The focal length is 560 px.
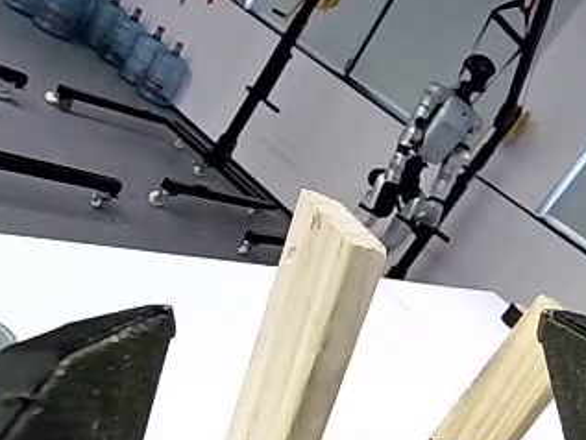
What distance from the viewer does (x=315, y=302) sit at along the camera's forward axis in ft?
0.546

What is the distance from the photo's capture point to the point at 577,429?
7.8cm

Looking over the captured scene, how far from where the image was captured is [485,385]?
0.228 meters

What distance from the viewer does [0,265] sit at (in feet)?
1.578

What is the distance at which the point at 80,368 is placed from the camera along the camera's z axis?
7.4 centimetres

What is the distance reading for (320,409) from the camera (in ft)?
0.566

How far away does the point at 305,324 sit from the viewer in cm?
16.8

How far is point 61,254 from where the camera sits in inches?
21.22

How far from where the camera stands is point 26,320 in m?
0.439
